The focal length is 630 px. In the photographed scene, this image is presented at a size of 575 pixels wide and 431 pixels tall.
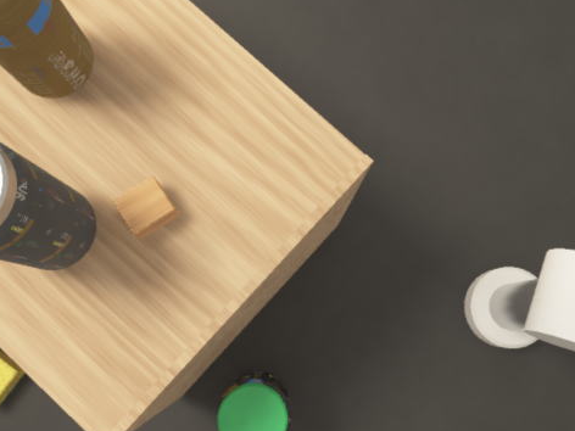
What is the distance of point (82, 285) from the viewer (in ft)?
1.507

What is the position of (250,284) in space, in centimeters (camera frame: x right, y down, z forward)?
(-2.7, 5.0, 46.0)

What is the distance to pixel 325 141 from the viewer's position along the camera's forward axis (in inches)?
18.86

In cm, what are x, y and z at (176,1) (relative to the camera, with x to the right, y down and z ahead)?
(-8.7, -16.7, 49.7)

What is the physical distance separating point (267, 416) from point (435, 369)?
0.251 m

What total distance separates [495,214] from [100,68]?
1.703 ft

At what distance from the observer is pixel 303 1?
84.0 centimetres

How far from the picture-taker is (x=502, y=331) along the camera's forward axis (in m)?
0.734

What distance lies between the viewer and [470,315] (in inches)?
29.39

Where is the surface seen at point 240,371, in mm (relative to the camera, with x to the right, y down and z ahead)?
(-57, 189, 758)

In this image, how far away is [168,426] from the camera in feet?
2.450

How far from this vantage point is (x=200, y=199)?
0.471m

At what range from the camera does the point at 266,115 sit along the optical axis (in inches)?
18.98

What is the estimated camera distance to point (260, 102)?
484 mm
